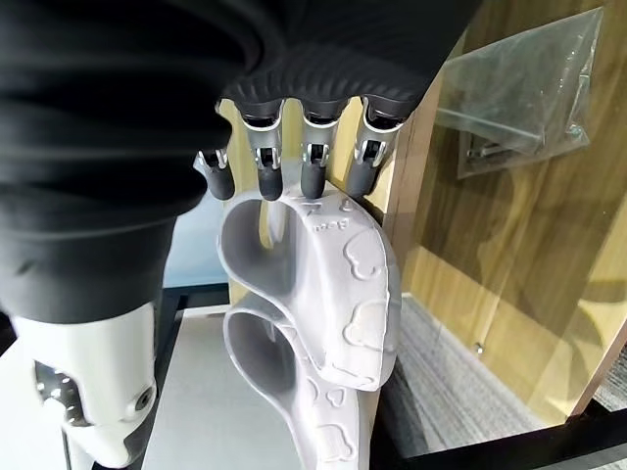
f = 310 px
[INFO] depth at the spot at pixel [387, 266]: 13.4 cm
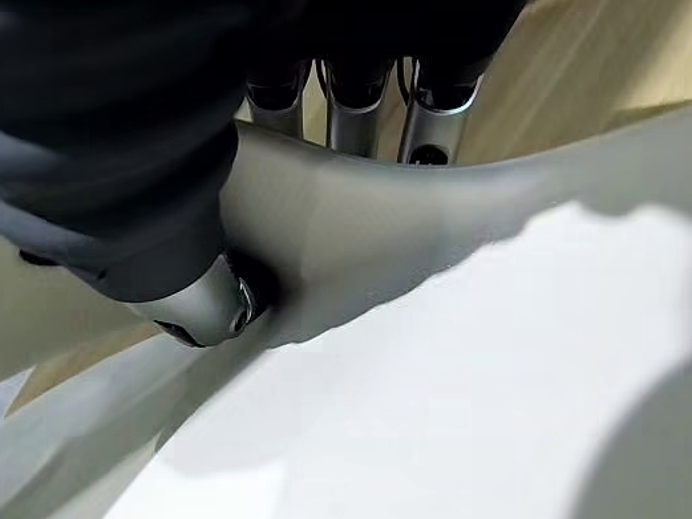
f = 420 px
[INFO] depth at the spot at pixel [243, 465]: 9.3 cm
